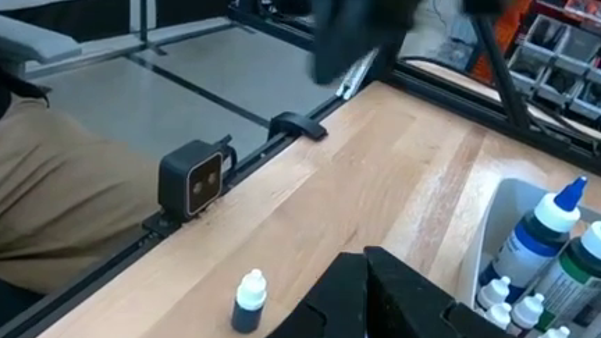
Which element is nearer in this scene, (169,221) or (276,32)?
(169,221)

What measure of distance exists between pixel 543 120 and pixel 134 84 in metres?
1.881

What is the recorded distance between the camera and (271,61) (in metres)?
2.699

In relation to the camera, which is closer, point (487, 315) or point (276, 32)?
point (487, 315)

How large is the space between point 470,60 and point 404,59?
2.052 m

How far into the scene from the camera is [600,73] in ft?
6.128

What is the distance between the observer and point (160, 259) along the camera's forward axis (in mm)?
322

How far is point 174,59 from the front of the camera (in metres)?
2.461

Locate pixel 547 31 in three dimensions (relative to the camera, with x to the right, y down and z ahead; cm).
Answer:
(109.9, -61.2, 197.3)

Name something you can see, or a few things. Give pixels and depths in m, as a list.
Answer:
- taller droppers (596, 246): 0.292 m

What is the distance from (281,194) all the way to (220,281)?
0.119 metres

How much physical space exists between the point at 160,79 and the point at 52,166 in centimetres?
169.6

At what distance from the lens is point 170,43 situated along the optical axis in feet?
8.528

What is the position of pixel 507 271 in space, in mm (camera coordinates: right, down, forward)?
(158, 79, 335)

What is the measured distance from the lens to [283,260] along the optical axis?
1.136 ft

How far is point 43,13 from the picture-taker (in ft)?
6.629

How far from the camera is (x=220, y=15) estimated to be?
3.117 m

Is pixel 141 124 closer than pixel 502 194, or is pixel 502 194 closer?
pixel 502 194
